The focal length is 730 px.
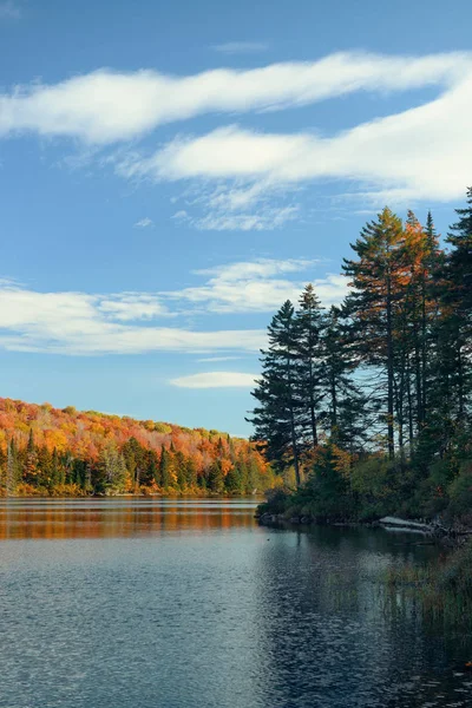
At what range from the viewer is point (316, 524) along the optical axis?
6309cm

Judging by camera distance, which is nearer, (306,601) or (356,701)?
(356,701)

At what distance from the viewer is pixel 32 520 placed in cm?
7394

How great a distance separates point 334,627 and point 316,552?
19285 mm

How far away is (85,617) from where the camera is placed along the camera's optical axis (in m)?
23.8

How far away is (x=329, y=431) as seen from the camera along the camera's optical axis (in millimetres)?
67375

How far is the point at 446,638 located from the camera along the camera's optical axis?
20.2m

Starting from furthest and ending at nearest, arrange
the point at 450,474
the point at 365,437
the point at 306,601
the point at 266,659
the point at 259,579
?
1. the point at 365,437
2. the point at 450,474
3. the point at 259,579
4. the point at 306,601
5. the point at 266,659

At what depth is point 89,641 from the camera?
67.5ft

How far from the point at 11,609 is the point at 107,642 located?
6.19 meters

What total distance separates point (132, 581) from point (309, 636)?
1280cm

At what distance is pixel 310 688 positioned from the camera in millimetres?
16078

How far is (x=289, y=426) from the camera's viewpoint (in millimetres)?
75125

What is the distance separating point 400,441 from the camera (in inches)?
2331

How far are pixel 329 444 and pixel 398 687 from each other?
46.9m

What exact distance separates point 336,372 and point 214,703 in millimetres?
55845

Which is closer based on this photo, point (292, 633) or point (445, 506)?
point (292, 633)

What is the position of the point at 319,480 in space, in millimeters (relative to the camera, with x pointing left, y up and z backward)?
(-7144, -10893, -62938)

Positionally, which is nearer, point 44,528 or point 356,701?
point 356,701

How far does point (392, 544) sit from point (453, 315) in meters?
15.2

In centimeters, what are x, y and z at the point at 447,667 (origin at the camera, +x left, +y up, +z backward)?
(-504, -746, -1745)

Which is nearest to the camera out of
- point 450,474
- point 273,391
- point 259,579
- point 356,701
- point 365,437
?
point 356,701

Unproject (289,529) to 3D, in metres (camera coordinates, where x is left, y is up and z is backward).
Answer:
(-4.40, -14.35, -60.03)
